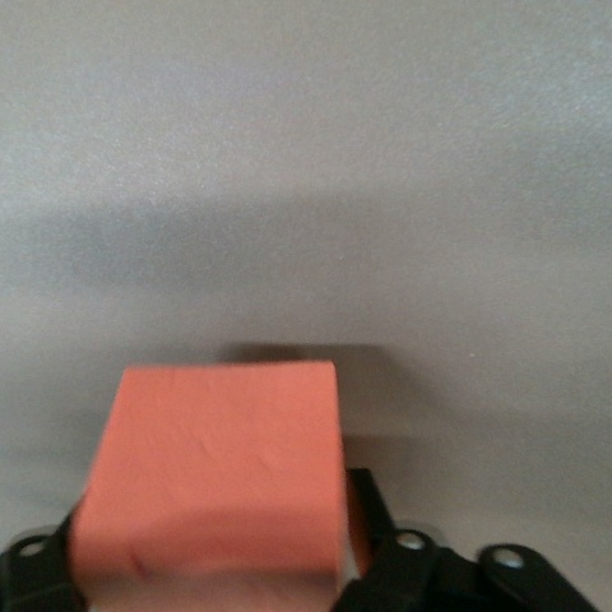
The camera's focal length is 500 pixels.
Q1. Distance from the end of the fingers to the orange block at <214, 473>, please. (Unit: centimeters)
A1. around 4.8 cm

